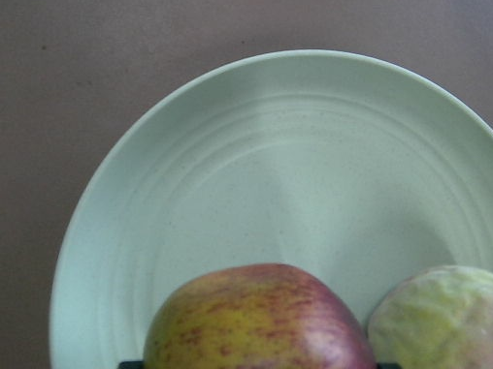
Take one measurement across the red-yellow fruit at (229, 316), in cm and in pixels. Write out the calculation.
Actual size: about 6.9 cm
Edge pixels: (155, 316), (352, 316)
Size in pixels = 352 - 155 = 197 px
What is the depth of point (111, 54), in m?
0.23
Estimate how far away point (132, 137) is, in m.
0.19
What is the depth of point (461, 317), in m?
0.17
